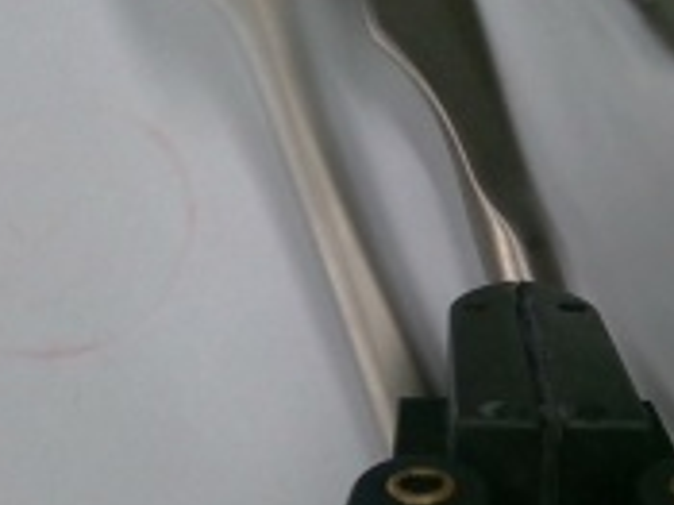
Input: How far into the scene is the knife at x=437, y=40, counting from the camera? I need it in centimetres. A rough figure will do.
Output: 13 centimeters.
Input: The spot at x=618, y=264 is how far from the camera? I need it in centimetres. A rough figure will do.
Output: 12 centimeters.
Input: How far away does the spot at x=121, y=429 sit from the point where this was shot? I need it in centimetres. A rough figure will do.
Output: 11 centimeters.
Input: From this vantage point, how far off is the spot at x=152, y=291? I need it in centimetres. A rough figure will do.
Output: 12 centimeters.
